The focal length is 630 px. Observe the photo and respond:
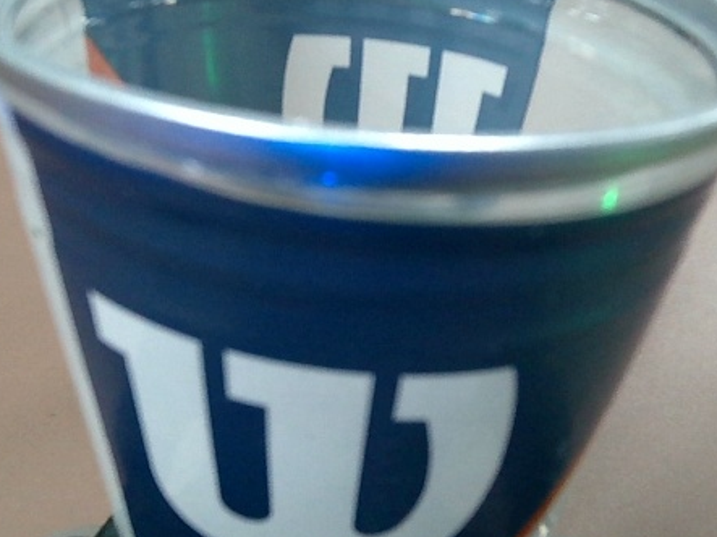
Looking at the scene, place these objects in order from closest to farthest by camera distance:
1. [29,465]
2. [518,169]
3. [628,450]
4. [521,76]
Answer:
[518,169] → [521,76] → [29,465] → [628,450]

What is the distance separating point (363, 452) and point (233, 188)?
38 millimetres

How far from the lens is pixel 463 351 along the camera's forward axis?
7.7 centimetres

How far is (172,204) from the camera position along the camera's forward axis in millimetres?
69

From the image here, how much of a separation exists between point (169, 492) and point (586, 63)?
109mm

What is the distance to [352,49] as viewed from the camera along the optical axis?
142 mm

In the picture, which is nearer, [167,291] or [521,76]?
[167,291]

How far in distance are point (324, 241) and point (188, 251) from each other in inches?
0.63

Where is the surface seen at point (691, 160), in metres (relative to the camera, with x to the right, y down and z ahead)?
(0.052, -0.017, 0.097)

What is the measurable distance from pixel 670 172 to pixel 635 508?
0.708ft

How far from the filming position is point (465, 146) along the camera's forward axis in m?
0.066

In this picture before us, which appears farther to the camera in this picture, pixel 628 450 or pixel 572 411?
pixel 628 450

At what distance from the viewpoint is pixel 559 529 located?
0.806ft

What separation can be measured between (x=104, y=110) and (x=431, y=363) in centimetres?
4.7

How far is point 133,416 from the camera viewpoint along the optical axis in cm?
8.8

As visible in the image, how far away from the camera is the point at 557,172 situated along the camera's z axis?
7.1cm

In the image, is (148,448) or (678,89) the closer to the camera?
(148,448)

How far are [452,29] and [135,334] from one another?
97mm

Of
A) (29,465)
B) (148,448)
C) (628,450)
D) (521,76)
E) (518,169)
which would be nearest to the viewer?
(518,169)

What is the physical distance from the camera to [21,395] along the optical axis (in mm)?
252

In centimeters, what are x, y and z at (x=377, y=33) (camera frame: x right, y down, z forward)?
(0.4, -5.2, 14.0)

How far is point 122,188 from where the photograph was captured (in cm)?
6.9

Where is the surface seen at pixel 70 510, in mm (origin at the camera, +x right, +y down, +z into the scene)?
(-103, 86, 222)
